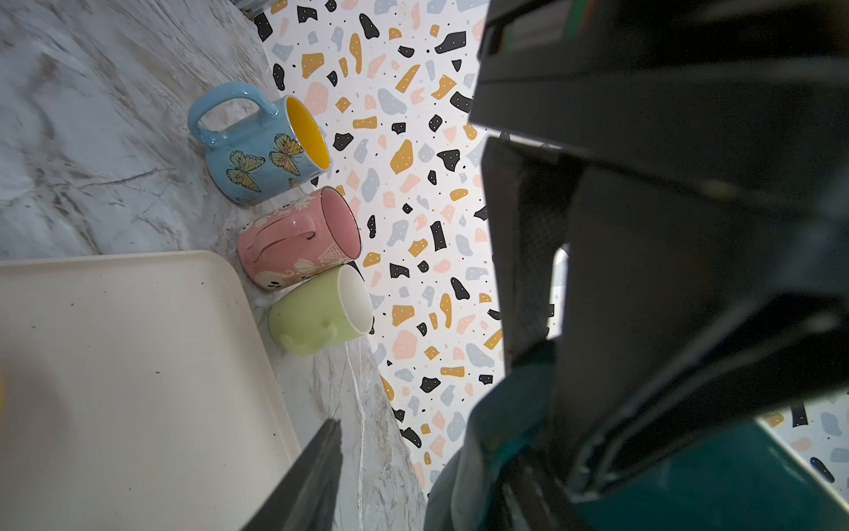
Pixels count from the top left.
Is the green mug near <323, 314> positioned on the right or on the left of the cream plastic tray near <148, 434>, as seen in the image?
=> right
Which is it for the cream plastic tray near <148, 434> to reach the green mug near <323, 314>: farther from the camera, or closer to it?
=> farther
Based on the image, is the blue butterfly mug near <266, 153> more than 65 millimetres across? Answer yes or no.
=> yes
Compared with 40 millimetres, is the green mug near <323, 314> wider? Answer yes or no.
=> yes
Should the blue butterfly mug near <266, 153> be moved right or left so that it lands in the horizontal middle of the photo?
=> right
